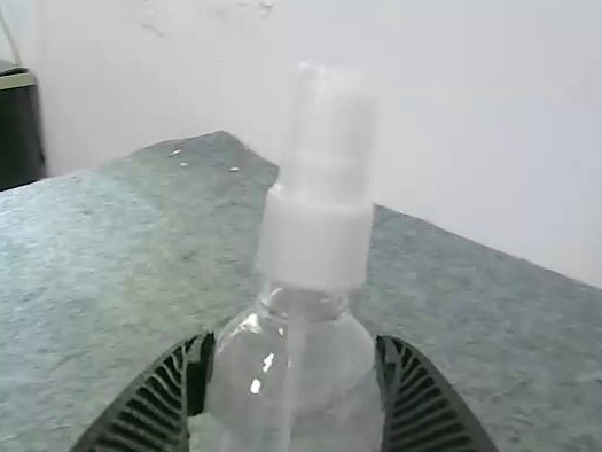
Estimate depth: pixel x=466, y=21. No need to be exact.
about 43 centimeters
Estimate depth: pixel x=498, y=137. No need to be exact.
about 44 centimeters
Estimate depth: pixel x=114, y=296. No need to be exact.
about 38 centimeters
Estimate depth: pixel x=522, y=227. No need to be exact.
about 44 centimeters
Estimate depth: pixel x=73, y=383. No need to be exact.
about 31 centimeters
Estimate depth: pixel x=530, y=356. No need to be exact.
about 33 centimeters
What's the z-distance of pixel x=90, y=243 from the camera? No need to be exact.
about 44 centimeters
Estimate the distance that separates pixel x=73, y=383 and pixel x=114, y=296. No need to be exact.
about 8 centimeters
